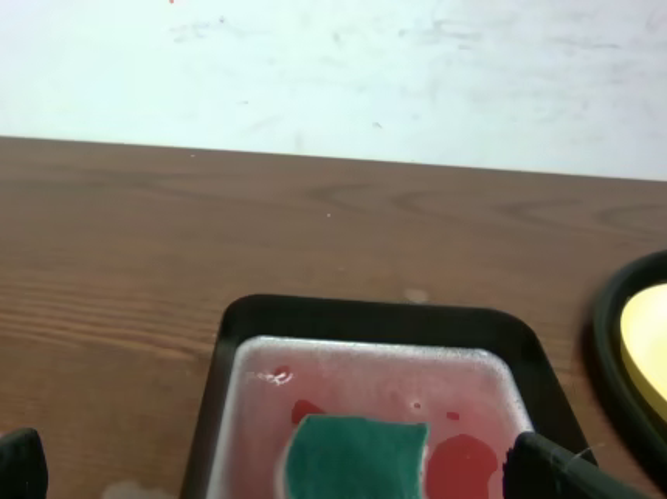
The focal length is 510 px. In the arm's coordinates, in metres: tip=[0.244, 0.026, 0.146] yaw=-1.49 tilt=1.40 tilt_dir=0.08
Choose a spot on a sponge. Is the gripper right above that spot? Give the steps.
Sponge: pixel (363, 484)
Where the gripper would land: below the picture
Gap right in the picture ≈ 0.045 m
Gap up in the picture ≈ 0.075 m
Picture right, in the arm's axes = (cos(yaw), sin(yaw)) = (cos(-1.49), sin(-1.49)) = (0.081, -0.997)
Picture up, in the arm's axes = (-sin(yaw), cos(yaw)) = (0.997, 0.081)
Move = gap right × picture right + gap up × picture up = 0.045 × (0.081, -0.997) + 0.075 × (0.997, 0.081) = (0.078, -0.039) m
Target = tip + move = (0.244, 0.026) + (0.078, -0.039) = (0.322, -0.013) m
Distance to move = √(0.078² + (-0.039)²) = 0.087 m
Lined up (within 0.02 m)? 0.087 ≥ 0.02, so no
